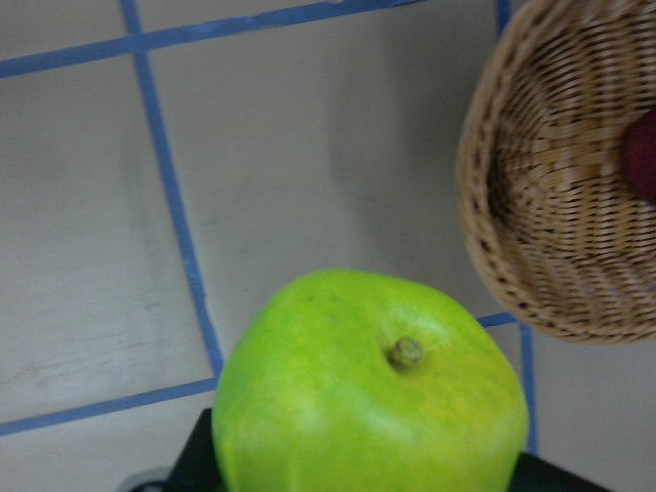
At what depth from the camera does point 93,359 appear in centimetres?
33.8

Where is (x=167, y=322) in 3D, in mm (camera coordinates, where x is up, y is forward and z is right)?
(-54, 337, -115)

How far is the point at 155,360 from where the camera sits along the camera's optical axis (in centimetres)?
34.3

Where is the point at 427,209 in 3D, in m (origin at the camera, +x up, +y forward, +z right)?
(0.026, 0.338, 0.069)

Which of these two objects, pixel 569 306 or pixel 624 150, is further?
pixel 624 150

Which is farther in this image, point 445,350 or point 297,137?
point 297,137

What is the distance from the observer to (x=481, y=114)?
256 millimetres

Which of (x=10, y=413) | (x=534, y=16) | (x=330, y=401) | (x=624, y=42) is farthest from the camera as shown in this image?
(x=10, y=413)

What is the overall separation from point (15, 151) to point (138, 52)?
0.327ft

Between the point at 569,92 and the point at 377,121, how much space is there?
13.2 centimetres

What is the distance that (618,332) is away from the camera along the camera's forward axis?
30.4 cm

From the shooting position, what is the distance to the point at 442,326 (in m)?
0.149

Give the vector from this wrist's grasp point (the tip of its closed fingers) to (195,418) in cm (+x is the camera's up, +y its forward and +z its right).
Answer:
(-7.2, 19.8, -11.3)

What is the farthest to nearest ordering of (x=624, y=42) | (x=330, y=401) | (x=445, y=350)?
(x=624, y=42) → (x=445, y=350) → (x=330, y=401)

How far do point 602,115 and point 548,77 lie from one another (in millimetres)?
49

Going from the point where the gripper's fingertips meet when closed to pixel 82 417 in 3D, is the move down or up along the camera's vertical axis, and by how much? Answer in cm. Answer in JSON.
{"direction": "down", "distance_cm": 6.8}

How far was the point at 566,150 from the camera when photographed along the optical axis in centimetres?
33.2

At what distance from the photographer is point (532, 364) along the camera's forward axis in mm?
381

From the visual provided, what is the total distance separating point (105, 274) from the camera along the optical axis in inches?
12.75

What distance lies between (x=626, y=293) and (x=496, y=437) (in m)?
0.264

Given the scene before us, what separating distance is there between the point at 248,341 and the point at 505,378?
85mm

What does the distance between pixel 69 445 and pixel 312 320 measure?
0.313 metres

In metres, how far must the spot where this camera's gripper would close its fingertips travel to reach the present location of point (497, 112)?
0.180

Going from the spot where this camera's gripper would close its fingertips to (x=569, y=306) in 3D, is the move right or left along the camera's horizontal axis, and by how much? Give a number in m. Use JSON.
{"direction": "right", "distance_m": 0.143}

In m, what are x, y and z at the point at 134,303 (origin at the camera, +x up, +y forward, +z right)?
(-0.040, 0.331, -0.136)

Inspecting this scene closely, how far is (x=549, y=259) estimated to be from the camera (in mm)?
341
